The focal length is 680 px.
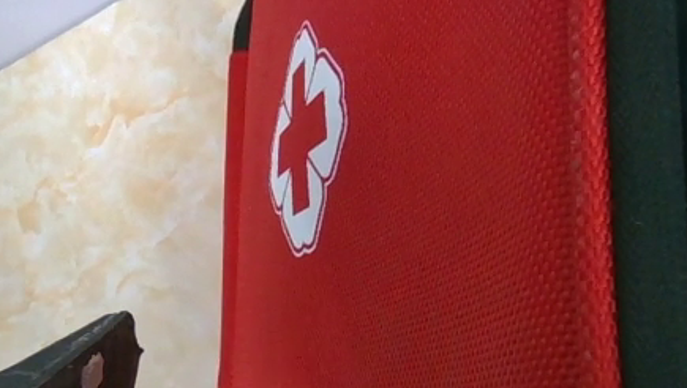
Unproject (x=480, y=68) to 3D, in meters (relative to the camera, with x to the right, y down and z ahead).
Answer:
(0.020, -0.018, 0.100)

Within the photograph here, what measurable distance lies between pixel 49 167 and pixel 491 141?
1.185 ft

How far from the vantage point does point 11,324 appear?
1.255 feet

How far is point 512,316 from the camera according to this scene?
0.285 feet

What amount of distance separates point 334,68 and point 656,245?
0.308ft

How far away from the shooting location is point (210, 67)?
406mm

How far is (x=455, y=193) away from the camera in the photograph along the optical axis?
4.03 inches

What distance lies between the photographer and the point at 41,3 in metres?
0.389

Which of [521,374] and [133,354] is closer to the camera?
[521,374]

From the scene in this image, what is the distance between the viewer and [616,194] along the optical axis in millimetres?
78

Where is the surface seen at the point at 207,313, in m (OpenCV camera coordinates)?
(-0.076, 0.067, 0.377)

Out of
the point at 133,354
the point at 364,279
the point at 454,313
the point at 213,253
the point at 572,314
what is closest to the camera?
the point at 572,314

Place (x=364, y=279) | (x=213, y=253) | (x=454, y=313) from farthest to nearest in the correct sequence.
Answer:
(x=213, y=253), (x=364, y=279), (x=454, y=313)

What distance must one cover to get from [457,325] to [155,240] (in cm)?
31.5

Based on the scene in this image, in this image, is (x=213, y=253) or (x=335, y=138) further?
(x=213, y=253)

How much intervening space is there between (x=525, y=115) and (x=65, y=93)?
0.374 m

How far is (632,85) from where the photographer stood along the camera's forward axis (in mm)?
80

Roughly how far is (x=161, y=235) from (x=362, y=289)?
0.916 ft

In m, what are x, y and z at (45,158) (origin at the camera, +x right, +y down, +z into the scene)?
(-0.177, -0.021, 0.401)

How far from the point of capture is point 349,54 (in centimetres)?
14.7

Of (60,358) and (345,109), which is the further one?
(345,109)

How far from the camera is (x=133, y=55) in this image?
41.1 cm
